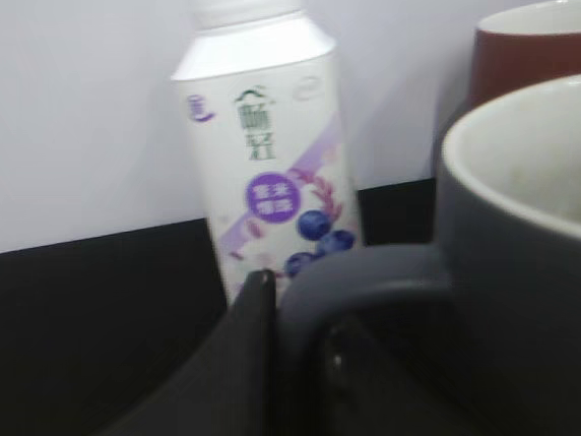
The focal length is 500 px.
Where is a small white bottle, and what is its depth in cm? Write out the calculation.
Position in the image: (254, 79)
Edge pixels: (194, 146), (338, 116)
Size in pixels = sqrt((338 - 194)**2 + (146 - 116)**2) = 147 px
Physical size ~ 5.0 cm
Distance = focal length * physical size / size in pixels = 500 * 5.0 / 147 = 17.0 cm
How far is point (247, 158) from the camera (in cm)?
16.6
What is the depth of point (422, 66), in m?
0.244
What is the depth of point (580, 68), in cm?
15.1
